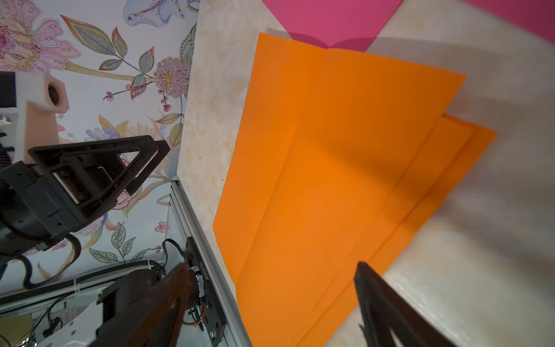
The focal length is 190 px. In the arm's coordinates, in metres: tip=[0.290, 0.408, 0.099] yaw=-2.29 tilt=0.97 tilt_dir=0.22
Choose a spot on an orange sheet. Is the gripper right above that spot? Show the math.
Orange sheet: pixel (367, 124)
Going straight down, the gripper lands at: (353, 242)
Gap right in the image ≈ 0.013 m
Gap up in the image ≈ 0.082 m
Image right, in the arm's axes = (cos(yaw), sin(yaw)) = (cos(-2.29), sin(-2.29)) = (-0.659, -0.752)
Image up, in the arm's axes = (-sin(yaw), cos(yaw)) = (0.752, -0.659)
Move = gap right * image right + gap up * image up = 0.013 * (-0.659, -0.752) + 0.082 * (0.752, -0.659) = (0.053, -0.064) m
Goal = tip + move = (0.290, 0.408) + (0.053, -0.064) = (0.343, 0.344) m
Length of the move = sqrt(0.053^2 + (-0.064)^2) = 0.083 m
Lined up (within 0.02 m)? 0.083 >= 0.02, so no
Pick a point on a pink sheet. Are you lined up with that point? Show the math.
Pink sheet: pixel (324, 23)
Going straight down, the gripper lands at: (353, 242)
Gap right in the image ≈ -0.024 m
Gap up in the image ≈ 0.174 m
Image right, in the arm's axes = (cos(yaw), sin(yaw)) = (cos(-2.29), sin(-2.29)) = (-0.659, -0.752)
Image up, in the arm's axes = (-sin(yaw), cos(yaw)) = (0.752, -0.659)
Move = gap right * image right + gap up * image up = -0.024 * (-0.659, -0.752) + 0.174 * (0.752, -0.659) = (0.147, -0.097) m
Goal = tip + move = (0.290, 0.408) + (0.147, -0.097) = (0.437, 0.311) m
Length of the move = sqrt(0.147^2 + (-0.097)^2) = 0.176 m
Lined up (within 0.02 m)? 0.176 >= 0.02, so no
